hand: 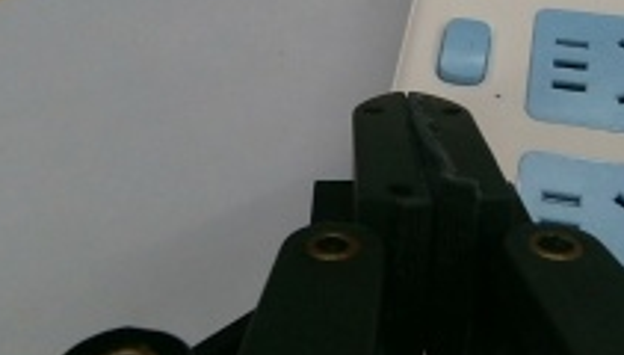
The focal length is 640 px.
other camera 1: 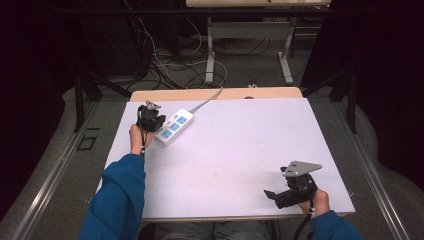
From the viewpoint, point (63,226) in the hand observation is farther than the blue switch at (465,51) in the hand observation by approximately 0.03 metres.
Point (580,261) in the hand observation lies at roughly 0.07 metres from the camera.
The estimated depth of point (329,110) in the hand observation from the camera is 0.19 metres.
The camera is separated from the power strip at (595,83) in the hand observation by 0.14 metres.
